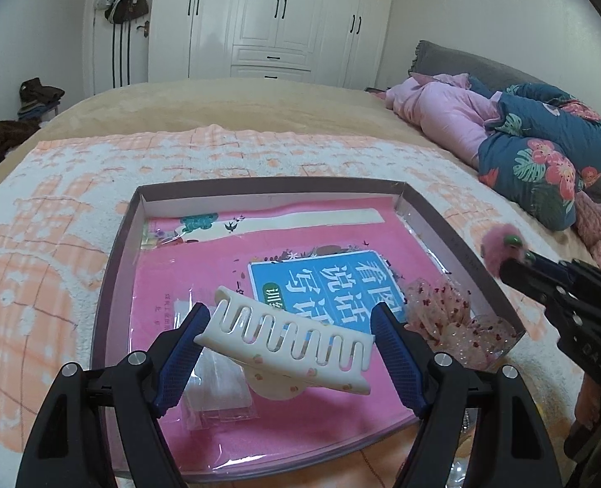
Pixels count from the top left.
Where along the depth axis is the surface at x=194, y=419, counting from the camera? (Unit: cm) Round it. Maybe 11 cm.
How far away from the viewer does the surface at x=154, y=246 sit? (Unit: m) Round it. Approximately 0.20 m.
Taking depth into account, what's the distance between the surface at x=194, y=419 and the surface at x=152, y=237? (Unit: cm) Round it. Best guess: 16 cm.
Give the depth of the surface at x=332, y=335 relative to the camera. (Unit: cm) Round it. The surface at x=332, y=335 sits about 10 cm away.
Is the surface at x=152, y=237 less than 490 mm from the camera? yes
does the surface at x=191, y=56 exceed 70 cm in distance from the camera yes
